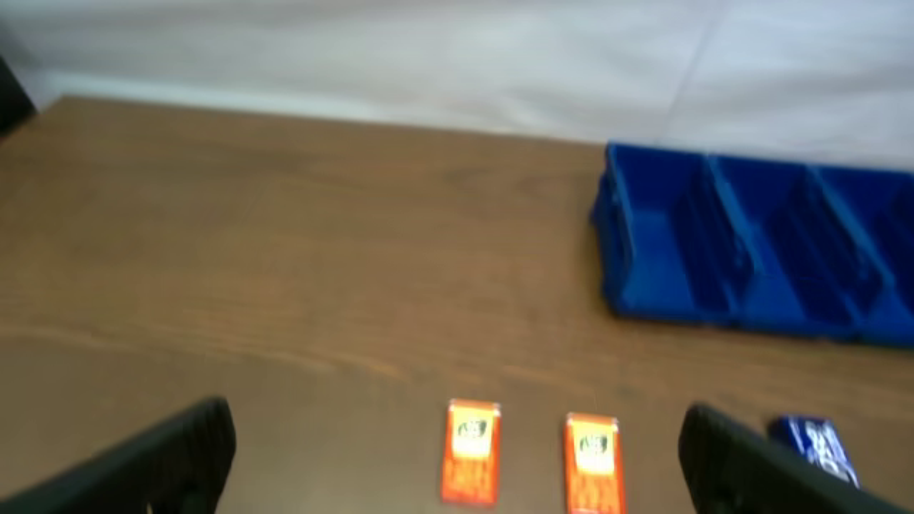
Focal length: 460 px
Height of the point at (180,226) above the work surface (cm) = 0.0
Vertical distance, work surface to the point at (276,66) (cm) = 6.1
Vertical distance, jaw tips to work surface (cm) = 23.9
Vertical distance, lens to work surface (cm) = 33.5
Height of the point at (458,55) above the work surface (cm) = 9.4
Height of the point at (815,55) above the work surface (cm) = 13.0
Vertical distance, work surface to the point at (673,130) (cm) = 2.6
